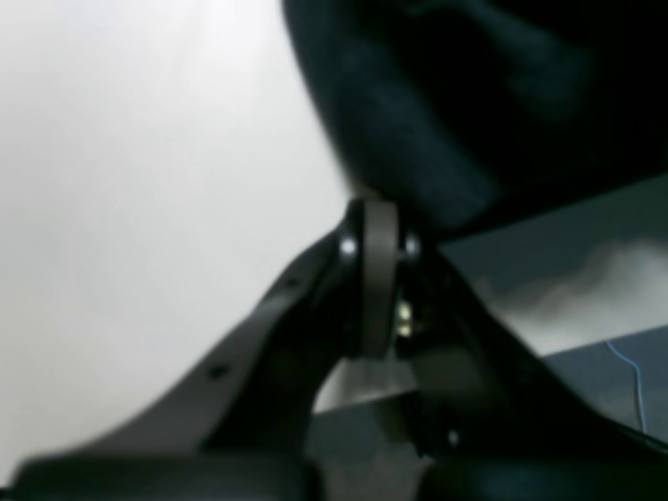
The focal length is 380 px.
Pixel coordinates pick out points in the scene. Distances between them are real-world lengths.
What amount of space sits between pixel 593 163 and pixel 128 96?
156mm

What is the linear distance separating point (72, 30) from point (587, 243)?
0.18 meters

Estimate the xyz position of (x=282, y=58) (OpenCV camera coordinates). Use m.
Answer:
(-0.016, -0.060, 0.121)

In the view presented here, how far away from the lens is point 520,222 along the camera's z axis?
0.427ft

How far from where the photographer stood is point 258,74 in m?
0.12

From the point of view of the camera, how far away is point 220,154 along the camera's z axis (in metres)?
0.12

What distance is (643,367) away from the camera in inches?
36.18

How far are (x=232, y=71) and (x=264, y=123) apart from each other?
0.02m

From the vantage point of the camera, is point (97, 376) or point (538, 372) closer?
point (538, 372)

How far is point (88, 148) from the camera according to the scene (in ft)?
0.41

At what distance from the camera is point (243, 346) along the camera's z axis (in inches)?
2.73

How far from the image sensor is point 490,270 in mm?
132

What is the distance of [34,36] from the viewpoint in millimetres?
120

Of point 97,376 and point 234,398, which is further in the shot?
point 97,376

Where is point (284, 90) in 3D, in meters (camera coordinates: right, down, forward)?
(-0.015, -0.051, 0.123)

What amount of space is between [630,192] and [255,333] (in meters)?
0.14

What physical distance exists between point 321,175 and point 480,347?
3.13 inches

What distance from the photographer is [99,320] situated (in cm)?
12.9

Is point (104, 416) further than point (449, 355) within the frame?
Yes

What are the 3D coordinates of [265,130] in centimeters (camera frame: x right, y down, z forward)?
(-2.1, -3.8, 12.4)

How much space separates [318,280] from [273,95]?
0.224 feet
